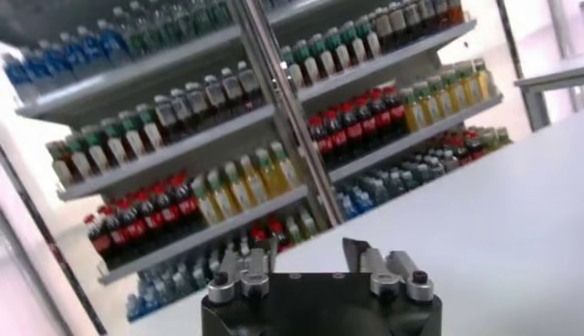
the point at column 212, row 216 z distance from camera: 1.21 meters
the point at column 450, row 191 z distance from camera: 0.50 meters
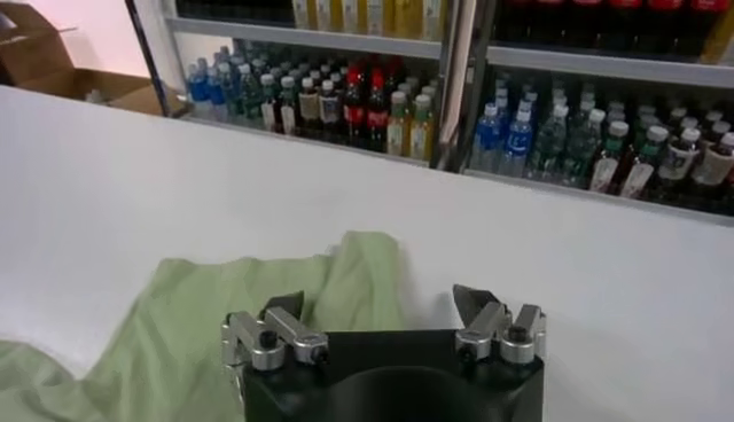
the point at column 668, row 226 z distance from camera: 0.27 meters
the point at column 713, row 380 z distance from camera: 0.18 meters
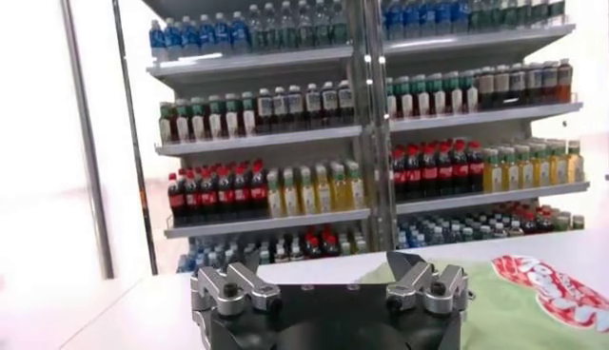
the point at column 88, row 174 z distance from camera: 1.89 meters
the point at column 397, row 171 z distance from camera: 1.36 meters
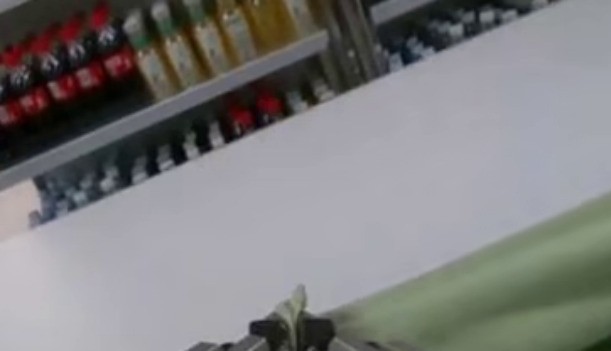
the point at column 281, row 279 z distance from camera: 0.37 meters
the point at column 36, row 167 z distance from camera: 1.26 meters
